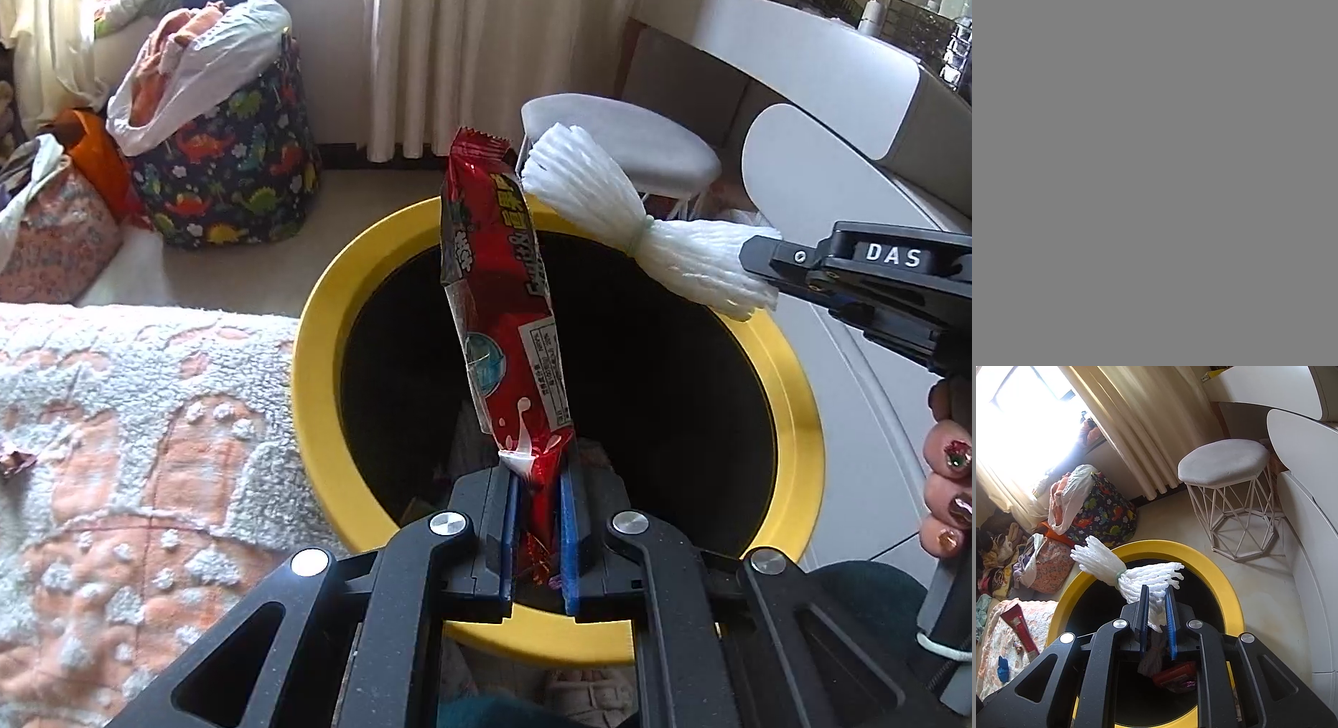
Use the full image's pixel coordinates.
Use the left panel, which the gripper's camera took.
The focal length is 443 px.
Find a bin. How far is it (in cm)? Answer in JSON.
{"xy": [796, 395], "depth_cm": 21.5}
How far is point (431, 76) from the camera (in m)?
0.976
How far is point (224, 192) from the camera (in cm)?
79.3
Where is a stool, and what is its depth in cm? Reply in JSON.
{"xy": [627, 136], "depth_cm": 64.3}
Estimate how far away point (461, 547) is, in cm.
7.5
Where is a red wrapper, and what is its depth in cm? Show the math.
Pixel: (504, 307)
Edge pixels: (467, 364), (557, 342)
Span in the image = √((557 − 467)² + (364 − 342)²) = 93 px
Physical span ≈ 2.2 cm
Depth = focal length × physical span / span in the image = 443 × 2.2 / 93 = 10.5 cm
